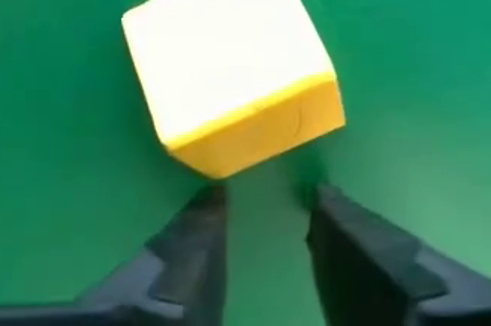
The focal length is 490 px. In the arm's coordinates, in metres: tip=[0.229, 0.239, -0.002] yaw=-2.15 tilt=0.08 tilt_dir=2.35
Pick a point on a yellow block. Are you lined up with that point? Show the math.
Yellow block: pixel (232, 62)
Going straight down, the gripper lands at: (271, 184)
Offset right in the image ~ -0.009 m
Offset up in the image ~ 0.039 m
Image right, in the arm's axes = (cos(yaw), sin(yaw)) = (cos(-2.15), sin(-2.15)) = (-0.547, -0.837)
Image up, in the arm's axes = (-sin(yaw), cos(yaw)) = (0.837, -0.547)
Move = offset right * image right + offset up * image up = -0.009 * (-0.547, -0.837) + 0.039 * (0.837, -0.547) = (0.038, -0.014) m
Goal = tip + move = (0.229, 0.239) + (0.038, -0.014) = (0.267, 0.225) m
Distance to move = sqrt(0.038**2 + (-0.014)**2) = 0.040 m
Lined up (within 0.02 m)? 0.040 >= 0.02, so no
